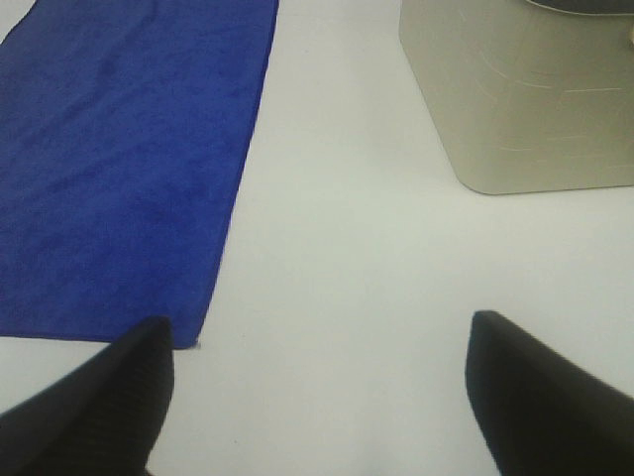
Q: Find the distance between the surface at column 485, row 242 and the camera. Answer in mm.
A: Its depth is about 447 millimetres.
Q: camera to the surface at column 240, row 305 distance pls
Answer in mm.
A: Somewhere near 401 millimetres.
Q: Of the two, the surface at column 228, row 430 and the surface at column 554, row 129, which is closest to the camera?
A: The surface at column 228, row 430, by the look of it.
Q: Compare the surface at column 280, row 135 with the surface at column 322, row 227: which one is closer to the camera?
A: The surface at column 322, row 227, it seems.
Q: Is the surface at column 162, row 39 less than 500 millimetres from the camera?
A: Nope.
